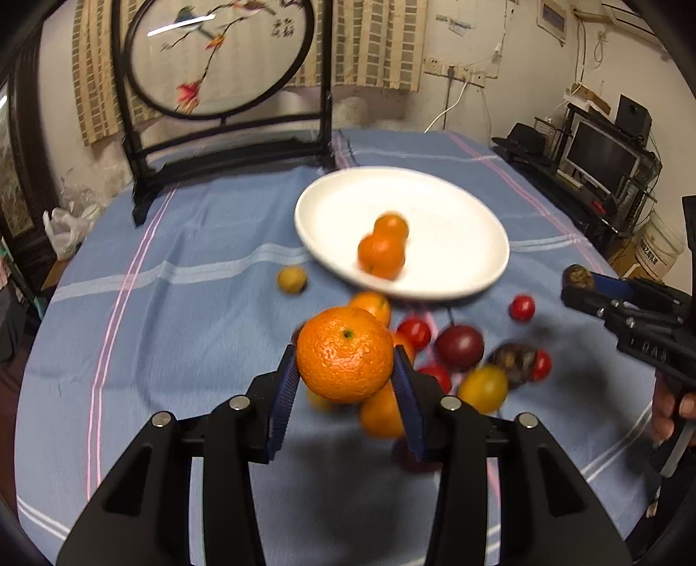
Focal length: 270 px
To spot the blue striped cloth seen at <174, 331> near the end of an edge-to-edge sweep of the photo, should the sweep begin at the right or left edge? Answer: right
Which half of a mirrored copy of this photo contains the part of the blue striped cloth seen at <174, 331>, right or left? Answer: right
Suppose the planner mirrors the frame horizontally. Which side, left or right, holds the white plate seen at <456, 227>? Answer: left
